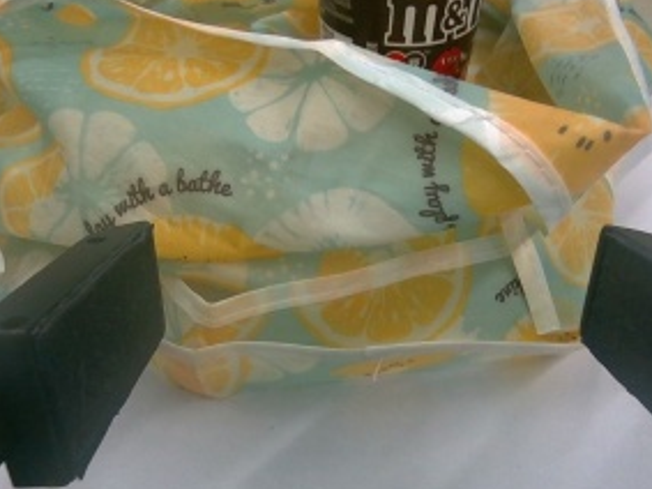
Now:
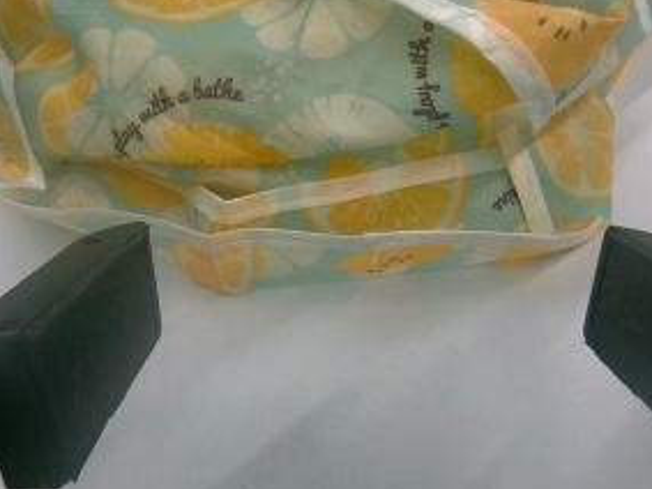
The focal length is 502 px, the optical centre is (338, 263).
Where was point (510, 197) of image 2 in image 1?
[513, 287]
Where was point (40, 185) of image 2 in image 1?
out of view
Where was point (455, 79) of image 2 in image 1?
[464, 179]
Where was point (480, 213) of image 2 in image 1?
[482, 305]
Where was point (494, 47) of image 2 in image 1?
[511, 155]
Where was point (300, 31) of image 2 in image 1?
[296, 120]
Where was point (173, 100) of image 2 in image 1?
[153, 192]
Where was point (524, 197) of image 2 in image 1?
[528, 289]
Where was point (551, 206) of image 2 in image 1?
[556, 296]
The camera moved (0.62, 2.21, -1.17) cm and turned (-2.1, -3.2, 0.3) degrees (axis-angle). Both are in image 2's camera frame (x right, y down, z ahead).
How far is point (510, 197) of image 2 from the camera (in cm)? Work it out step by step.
Same point in image 1: (513, 287)
Lens distortion: small
With the camera's turn undone = (513, 287) rotated by (2.1, 3.2, -0.3) degrees = (545, 268)
Disparity in y = 268 − 197 = 71 px
Pixels from centre = 268 − 263 = 5 px
Depth = (focal length × move down − pixels from centre × move ahead) ÷ disparity = (502 × 2.21 − 5 × (-1.17)) ÷ 71 = (1109.42 − (-5.85)) ÷ 71 = 1115.27 ÷ 71 = 15.7 cm
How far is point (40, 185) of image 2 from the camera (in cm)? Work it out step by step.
Same point in image 1: out of view, so can't triangulate
Depth ≈ 16.5 cm
